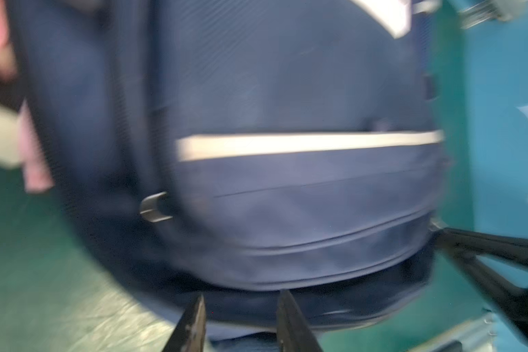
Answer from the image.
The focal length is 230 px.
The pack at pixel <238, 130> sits 61mm from the gripper's fingertips.
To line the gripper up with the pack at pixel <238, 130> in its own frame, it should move 2mm to the left and 50mm up.
